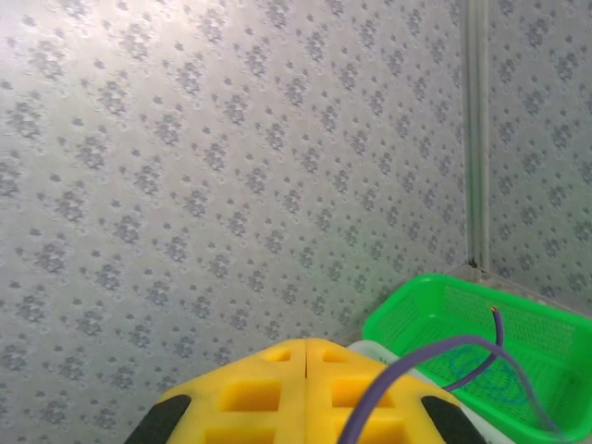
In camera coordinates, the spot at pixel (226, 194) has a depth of 64.6 cm.
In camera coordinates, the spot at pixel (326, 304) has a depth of 82.7 cm.
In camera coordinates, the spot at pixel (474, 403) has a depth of 53.4 cm.
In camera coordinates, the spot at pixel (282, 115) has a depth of 65.1 cm.
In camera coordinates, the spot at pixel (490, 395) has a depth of 63.5 cm.
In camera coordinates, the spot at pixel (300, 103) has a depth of 65.9 cm.
